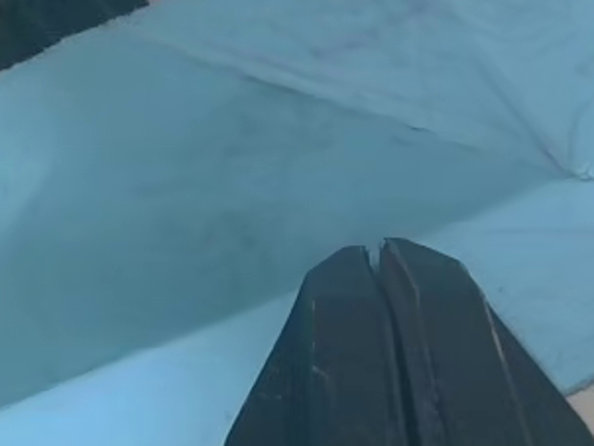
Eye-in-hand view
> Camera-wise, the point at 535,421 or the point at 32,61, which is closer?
The nearer one is the point at 535,421.
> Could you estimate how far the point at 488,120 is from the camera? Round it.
About 11 cm.
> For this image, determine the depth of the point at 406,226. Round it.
10 cm or so.
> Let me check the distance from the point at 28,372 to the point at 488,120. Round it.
approx 7 cm
